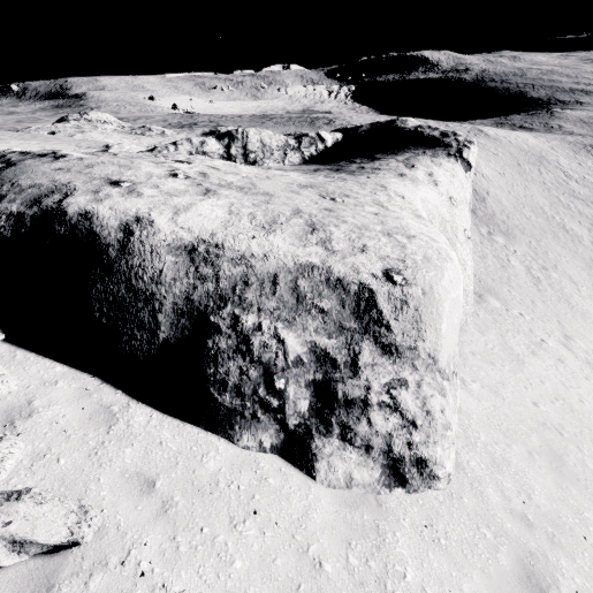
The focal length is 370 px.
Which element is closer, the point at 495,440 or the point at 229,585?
the point at 229,585

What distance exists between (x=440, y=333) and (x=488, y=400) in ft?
13.9

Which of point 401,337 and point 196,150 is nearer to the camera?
point 401,337

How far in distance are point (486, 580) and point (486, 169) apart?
1741 inches

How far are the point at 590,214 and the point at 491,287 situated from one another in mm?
26754

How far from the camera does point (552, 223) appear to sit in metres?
35.3

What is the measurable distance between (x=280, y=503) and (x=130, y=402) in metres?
2.84

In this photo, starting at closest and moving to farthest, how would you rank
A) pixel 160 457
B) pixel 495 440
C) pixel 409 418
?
pixel 160 457 → pixel 409 418 → pixel 495 440

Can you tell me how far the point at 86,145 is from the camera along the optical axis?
74.8ft

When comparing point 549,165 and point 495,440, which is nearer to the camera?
point 495,440

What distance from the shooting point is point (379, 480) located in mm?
5771

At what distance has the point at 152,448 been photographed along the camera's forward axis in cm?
523

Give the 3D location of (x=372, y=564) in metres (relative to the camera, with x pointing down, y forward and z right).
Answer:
(3.48, 4.61, 0.98)

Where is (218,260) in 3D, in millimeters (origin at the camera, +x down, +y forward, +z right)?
(-619, 6564, -1385)

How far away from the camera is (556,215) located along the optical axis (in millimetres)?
36946

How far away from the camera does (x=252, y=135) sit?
2027cm

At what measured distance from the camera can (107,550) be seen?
3922mm

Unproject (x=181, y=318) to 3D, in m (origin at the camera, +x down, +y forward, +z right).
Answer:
(0.38, 6.28, -1.96)

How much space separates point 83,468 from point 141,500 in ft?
2.91

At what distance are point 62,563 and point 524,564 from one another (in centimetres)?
618

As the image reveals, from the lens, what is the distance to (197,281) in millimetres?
6420

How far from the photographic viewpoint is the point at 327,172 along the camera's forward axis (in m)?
16.6

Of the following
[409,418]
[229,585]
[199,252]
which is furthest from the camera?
[199,252]
